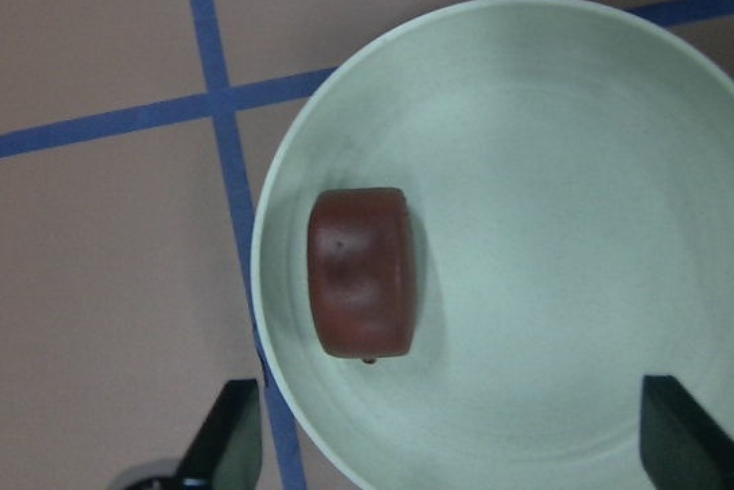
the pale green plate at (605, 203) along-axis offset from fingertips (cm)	8.6
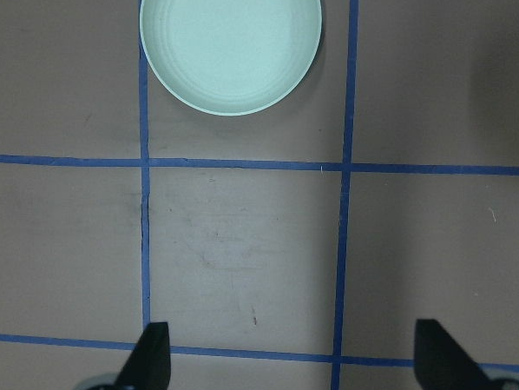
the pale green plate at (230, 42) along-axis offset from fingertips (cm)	32.2
